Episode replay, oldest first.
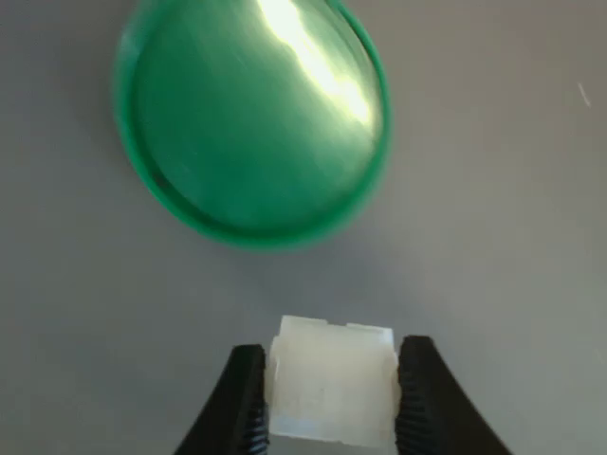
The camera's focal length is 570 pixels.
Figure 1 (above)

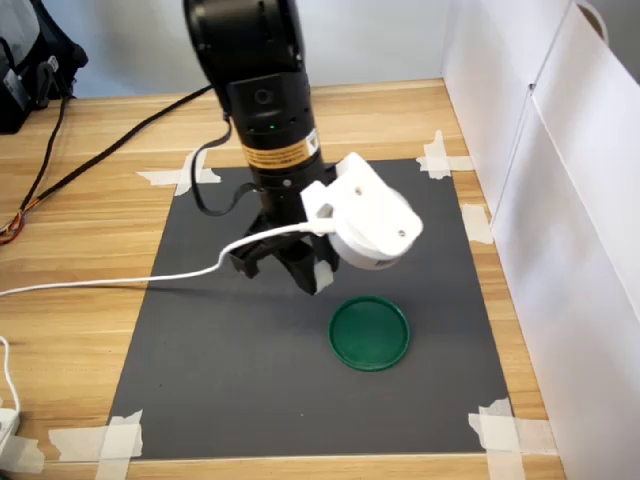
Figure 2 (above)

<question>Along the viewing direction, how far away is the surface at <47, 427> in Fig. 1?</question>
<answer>about 9.2 inches</answer>
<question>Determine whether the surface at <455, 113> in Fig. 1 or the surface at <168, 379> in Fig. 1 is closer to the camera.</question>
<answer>the surface at <455, 113> in Fig. 1</answer>
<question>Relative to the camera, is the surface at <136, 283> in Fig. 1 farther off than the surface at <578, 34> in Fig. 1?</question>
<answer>yes</answer>
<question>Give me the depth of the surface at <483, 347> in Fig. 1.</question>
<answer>about 8.7 inches</answer>
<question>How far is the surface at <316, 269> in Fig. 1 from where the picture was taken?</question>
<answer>about 8.2 inches</answer>
